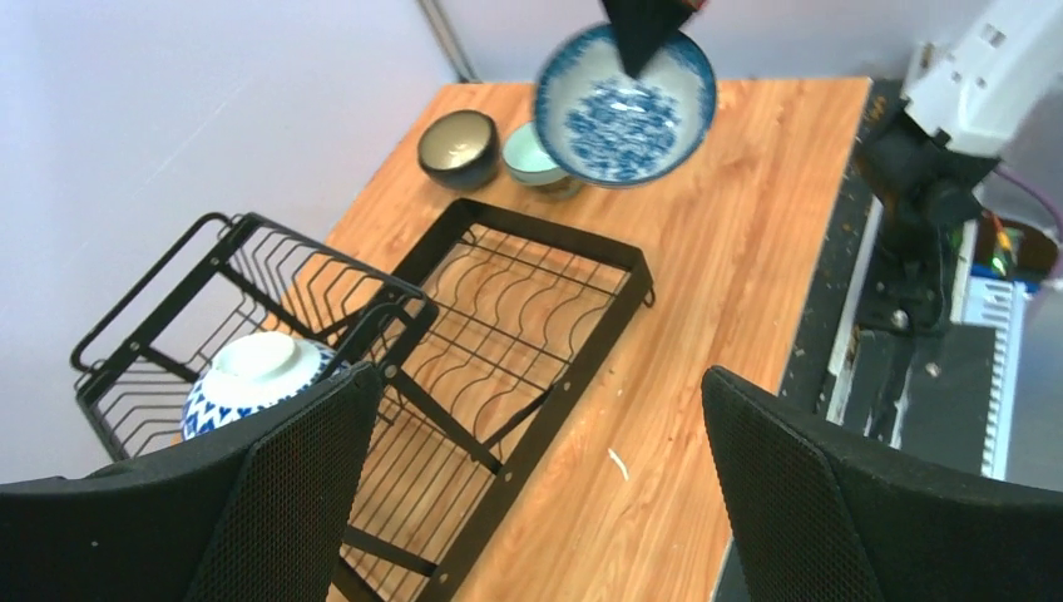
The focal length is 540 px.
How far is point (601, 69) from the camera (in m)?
0.376
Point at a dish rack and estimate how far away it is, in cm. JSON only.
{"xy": [485, 329], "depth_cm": 64.4}
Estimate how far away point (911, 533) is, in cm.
6.3
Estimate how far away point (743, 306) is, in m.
0.543
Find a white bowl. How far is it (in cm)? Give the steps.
Location: (622, 126)
Edge pixels: (535, 97), (712, 117)
Apparent span = sqrt((712 - 535)^2 + (117 - 97)^2) = 178 px
True span ≈ 11.9 cm
Distance = focal length * true span / apparent span = 540 * 11.9 / 178 = 36.1 cm
